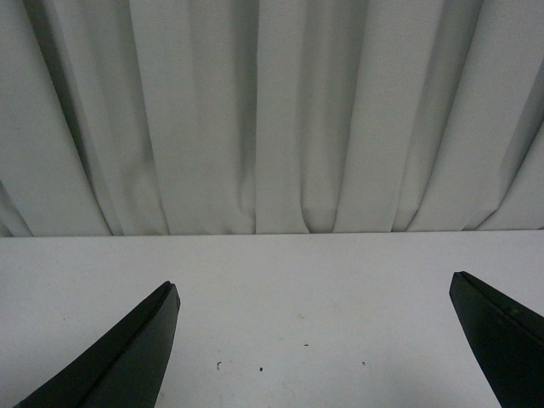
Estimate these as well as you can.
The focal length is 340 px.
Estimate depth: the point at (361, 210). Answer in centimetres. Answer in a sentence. From where the picture was taken, the point at (361, 210) is about 53.9 centimetres away.
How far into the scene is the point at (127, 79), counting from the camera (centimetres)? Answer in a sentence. The estimated depth of the point at (127, 79) from the camera is 42.0 centimetres.
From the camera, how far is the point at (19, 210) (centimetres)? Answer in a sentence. The depth of the point at (19, 210) is 54.2 centimetres.
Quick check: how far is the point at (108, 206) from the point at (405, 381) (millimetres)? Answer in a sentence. The distance from the point at (108, 206) to the point at (405, 381) is 486 millimetres.
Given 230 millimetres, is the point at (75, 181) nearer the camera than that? No.
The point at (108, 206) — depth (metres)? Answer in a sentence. The point at (108, 206) appears at a camera distance of 0.547 metres.
